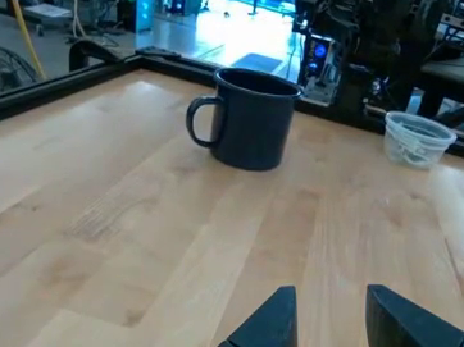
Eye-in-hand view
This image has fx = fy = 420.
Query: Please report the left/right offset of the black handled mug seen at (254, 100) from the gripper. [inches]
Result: 1.9 inches left.
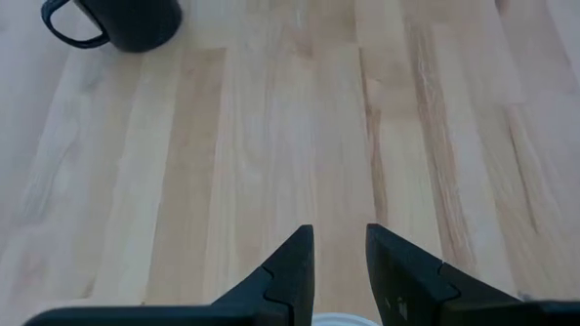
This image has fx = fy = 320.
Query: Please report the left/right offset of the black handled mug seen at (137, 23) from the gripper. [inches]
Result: 7.3 inches left.
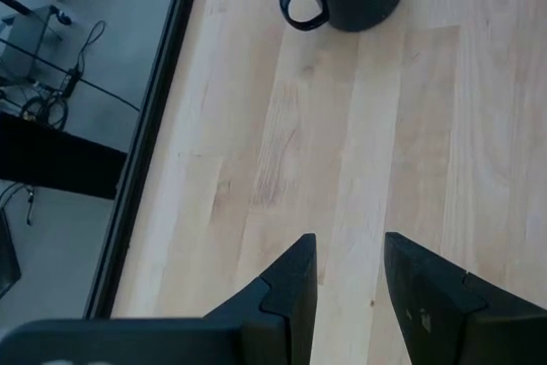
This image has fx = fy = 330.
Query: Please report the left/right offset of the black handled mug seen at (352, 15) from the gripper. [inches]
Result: 0.9 inches right.
